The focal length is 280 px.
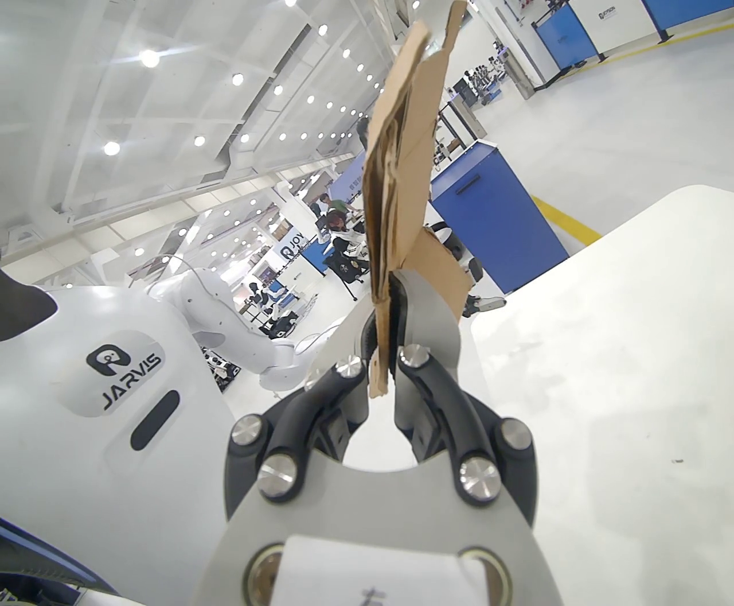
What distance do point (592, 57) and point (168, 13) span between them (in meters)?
6.061

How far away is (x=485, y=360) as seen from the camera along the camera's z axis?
2.101ft

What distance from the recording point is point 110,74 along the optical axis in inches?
106.83

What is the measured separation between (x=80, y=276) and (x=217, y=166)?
3128 millimetres

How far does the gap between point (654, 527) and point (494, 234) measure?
1378 mm

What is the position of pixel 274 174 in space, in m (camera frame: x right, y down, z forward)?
(-2.258, -2.590, 6.137)

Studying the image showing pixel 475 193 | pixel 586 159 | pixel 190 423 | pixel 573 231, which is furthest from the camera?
pixel 586 159

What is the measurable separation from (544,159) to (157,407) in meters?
3.674

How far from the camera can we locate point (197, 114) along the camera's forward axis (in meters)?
4.092

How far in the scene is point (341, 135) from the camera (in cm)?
622.3

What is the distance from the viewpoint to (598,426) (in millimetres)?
391

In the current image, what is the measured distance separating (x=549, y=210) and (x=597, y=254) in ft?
6.040

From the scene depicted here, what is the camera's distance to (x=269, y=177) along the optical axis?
19.993 ft

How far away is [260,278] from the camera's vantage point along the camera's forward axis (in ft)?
18.438

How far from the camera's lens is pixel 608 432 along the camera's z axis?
0.376 meters

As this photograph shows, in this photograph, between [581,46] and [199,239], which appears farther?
[199,239]

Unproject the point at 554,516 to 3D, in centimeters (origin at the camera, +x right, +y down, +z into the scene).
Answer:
(23.9, 30.5, 34.9)

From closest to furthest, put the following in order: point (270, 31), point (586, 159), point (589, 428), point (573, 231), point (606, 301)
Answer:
point (589, 428)
point (606, 301)
point (573, 231)
point (586, 159)
point (270, 31)

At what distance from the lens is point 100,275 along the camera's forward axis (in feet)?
11.774

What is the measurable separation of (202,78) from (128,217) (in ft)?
7.981

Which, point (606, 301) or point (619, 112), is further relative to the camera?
point (619, 112)

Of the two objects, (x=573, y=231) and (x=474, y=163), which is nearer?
(x=474, y=163)

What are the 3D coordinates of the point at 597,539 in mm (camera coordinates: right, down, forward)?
(265, 300, 301)
